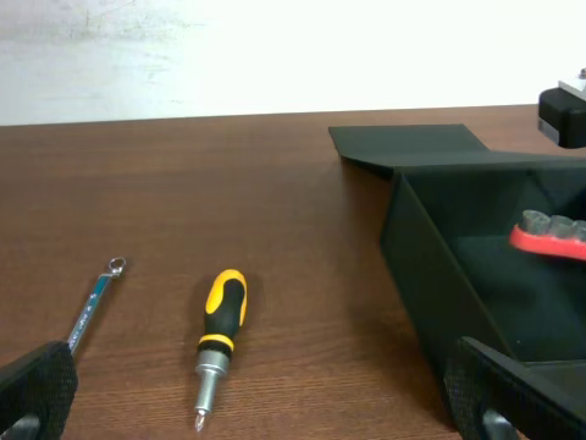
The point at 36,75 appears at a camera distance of 50.6 cm.
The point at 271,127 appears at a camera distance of 56.8 cm.
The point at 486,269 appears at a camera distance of 36.9 cm.
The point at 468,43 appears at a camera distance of 59.4 cm.
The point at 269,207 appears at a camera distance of 42.5 cm.
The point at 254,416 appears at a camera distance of 25.3 cm.
